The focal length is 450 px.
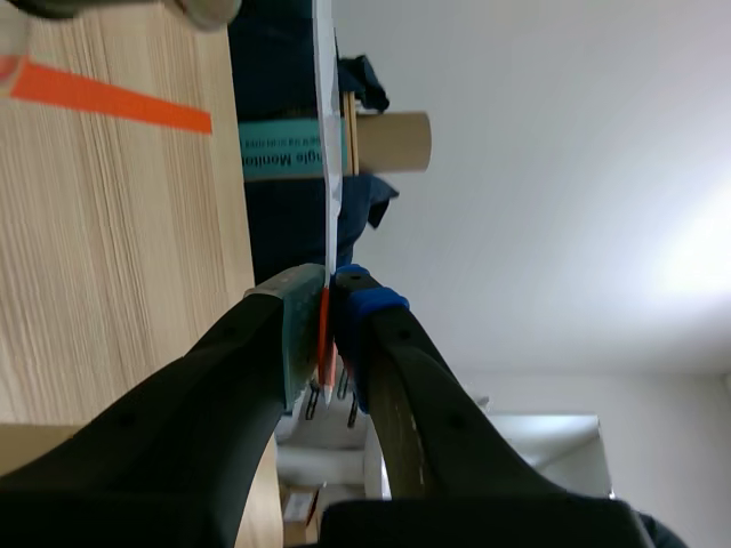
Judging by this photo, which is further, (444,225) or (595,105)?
(444,225)

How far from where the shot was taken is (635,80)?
94.7cm

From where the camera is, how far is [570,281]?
1.572 meters

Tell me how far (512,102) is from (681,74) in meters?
0.343

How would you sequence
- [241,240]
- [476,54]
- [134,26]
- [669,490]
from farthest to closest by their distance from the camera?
[669,490]
[476,54]
[241,240]
[134,26]

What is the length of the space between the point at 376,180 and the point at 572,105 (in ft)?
2.207

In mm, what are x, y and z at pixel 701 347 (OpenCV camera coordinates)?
(1419, 328, 1901)

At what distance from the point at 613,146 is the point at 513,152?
23.9 centimetres

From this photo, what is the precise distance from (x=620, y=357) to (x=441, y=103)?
162.9cm

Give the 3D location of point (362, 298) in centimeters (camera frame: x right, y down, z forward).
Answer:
(-0.2, 0.6, 10.4)

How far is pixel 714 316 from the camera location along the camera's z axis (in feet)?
5.522

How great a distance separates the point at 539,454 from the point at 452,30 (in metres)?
2.442

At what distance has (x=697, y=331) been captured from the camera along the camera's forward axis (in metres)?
1.789

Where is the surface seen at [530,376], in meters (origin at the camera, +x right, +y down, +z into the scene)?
(0.826, 0.548, 2.330)

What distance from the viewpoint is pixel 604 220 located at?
1301 millimetres

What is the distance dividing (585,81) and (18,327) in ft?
3.520

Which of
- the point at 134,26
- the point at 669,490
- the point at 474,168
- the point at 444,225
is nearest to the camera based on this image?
the point at 134,26

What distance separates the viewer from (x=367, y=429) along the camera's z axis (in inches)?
94.88

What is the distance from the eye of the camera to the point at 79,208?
25.0 cm

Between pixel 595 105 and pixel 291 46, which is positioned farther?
pixel 595 105

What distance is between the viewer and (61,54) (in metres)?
0.239

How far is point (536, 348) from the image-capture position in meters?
2.049

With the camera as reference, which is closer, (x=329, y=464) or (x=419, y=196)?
(x=419, y=196)
